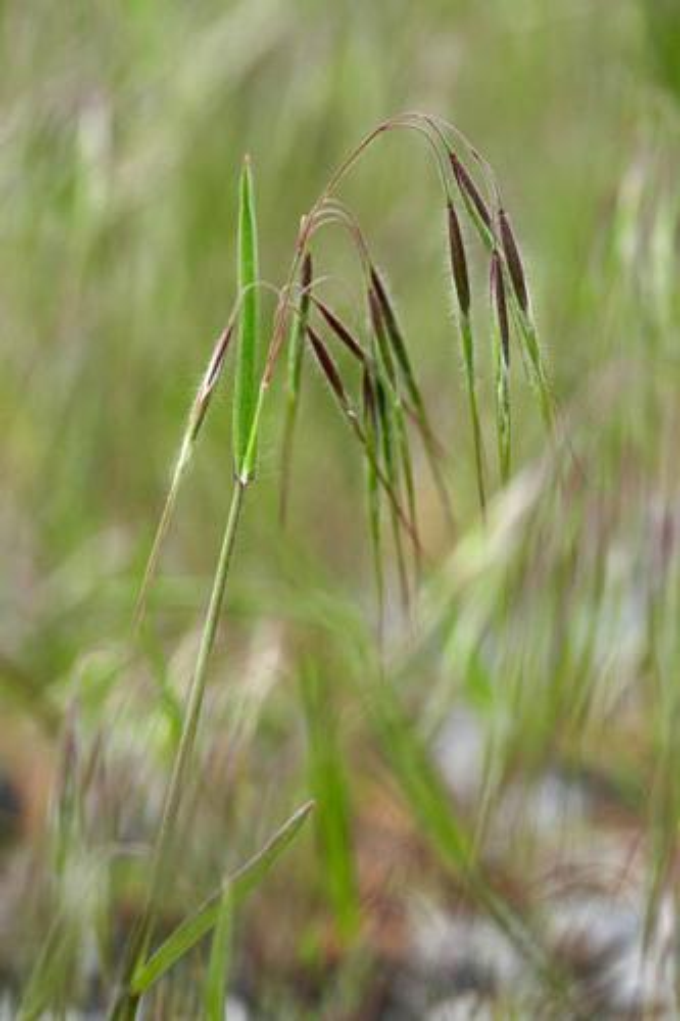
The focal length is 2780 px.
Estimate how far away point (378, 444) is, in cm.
25.9
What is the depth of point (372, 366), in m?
0.258
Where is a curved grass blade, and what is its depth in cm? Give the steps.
Position in the image: (246, 329)
Endpoints: (246, 158), (246, 480)
Apparent size = 480 − 158 = 322 px
Physical size ≈ 2.9 cm
Distance = focal length × physical size / apparent size = 2780 × 2.9 / 322 = 25.0 cm
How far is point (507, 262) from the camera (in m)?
0.246
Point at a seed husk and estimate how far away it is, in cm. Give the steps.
Position in the image: (458, 262)
Endpoints: (450, 203), (466, 315)
Apparent size = √((466 − 450)² + (315 − 203)²) = 113 px
Physical size ≈ 1.0 cm
Distance = focal length × physical size / apparent size = 2780 × 1.0 / 113 = 24.6 cm
